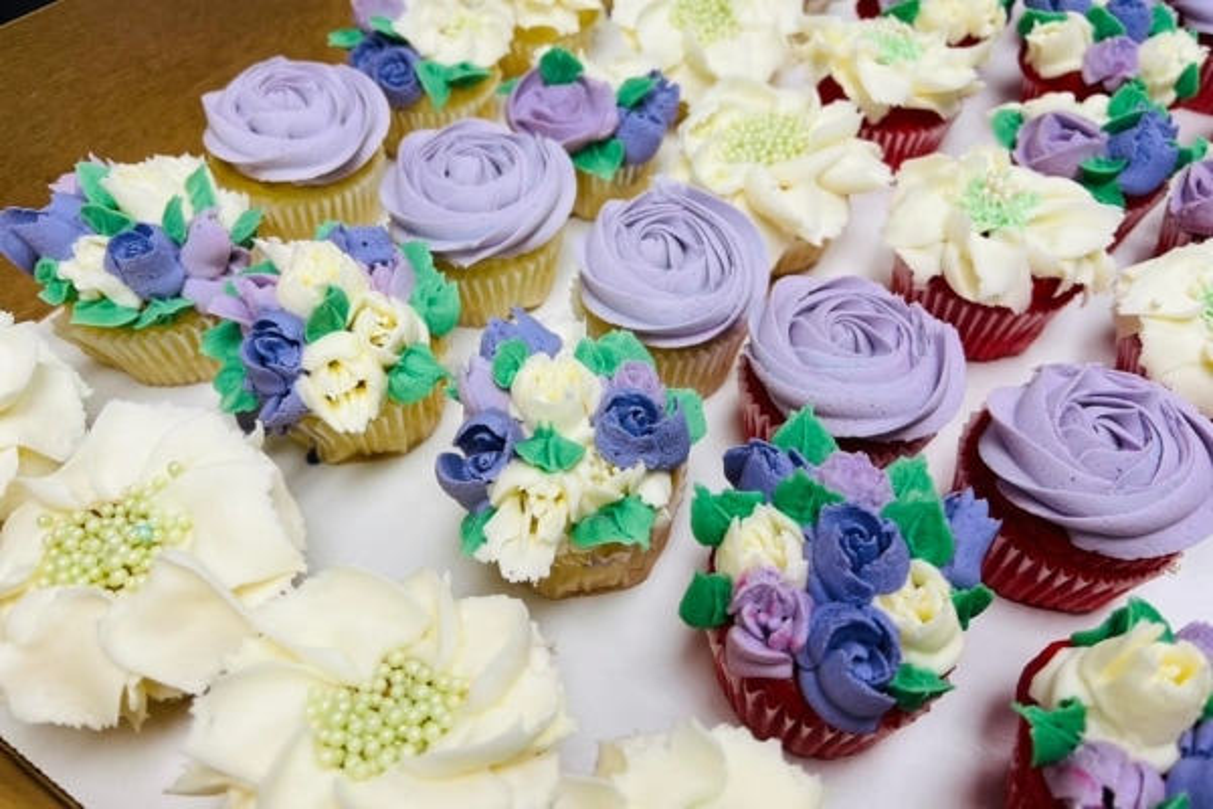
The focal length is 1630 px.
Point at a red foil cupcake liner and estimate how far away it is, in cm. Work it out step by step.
Pixel: (793, 712)
Edge pixels: (716, 678), (872, 745)
Apparent span = sqrt((872 - 716)^2 + (745 - 678)^2) = 170 px
Actual span: about 4.6 cm
Depth = focal length * actual span / apparent span = 1630 * 4.6 / 170 = 44.1 cm
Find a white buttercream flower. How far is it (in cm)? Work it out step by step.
Pixel: (997, 227)
Edge pixels: (890, 207), (1106, 249)
Apparent span = sqrt((1106 - 890)^2 + (249 - 207)^2) = 220 px
Actual span: about 7.2 cm
Depth = focal length * actual span / apparent span = 1630 * 7.2 / 220 = 53.3 cm
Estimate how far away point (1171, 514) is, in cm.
45.6
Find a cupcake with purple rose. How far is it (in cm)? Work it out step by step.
Pixel: (833, 587)
Edge pixels: (805, 409), (854, 753)
Apparent span = sqrt((854 - 805)^2 + (753 - 409)^2) = 347 px
Actual span: about 9.1 cm
Depth = focal length * actual span / apparent span = 1630 * 9.1 / 347 = 42.7 cm
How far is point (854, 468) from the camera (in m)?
0.443
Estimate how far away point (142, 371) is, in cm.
52.8
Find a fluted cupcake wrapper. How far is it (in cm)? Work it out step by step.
Pixel: (146, 348)
Edge pixels: (55, 332), (217, 363)
Apparent span = sqrt((217 - 55)^2 + (363 - 332)^2) = 165 px
Actual span: about 5.2 cm
Depth = focal length * actual span / apparent span = 1630 * 5.2 / 165 = 51.4 cm
